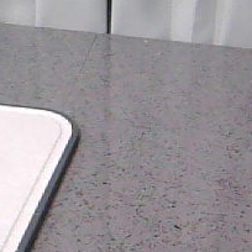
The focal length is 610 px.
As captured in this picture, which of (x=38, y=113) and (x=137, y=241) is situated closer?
(x=137, y=241)

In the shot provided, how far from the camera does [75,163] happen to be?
529mm

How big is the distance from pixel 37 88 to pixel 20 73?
3.7cm

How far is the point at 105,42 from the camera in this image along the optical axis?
0.74 meters

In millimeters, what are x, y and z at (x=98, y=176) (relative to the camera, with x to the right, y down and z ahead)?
(-23, 42, 516)

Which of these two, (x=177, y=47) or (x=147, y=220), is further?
(x=177, y=47)

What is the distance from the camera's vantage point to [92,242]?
1.464 feet

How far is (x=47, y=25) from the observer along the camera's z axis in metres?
0.78

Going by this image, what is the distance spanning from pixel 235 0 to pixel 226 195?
30.5 centimetres

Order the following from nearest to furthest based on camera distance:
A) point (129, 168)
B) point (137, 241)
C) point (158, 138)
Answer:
1. point (137, 241)
2. point (129, 168)
3. point (158, 138)

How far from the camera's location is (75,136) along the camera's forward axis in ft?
1.83

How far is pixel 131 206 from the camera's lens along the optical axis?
48.3 centimetres

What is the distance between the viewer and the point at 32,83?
2.128 ft

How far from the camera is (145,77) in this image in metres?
0.67

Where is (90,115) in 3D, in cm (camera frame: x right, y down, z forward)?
(-3.4, -1.0, 60.0)

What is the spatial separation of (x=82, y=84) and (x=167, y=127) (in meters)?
0.12

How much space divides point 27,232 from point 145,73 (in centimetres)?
28.4

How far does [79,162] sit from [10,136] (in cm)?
6.8

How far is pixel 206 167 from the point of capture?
531 mm

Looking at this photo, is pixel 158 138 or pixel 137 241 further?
pixel 158 138

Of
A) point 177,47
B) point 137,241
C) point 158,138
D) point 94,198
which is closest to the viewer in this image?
point 137,241

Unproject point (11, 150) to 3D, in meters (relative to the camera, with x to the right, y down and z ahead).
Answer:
(-0.096, 0.020, 0.534)

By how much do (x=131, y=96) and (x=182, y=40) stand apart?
16.3cm
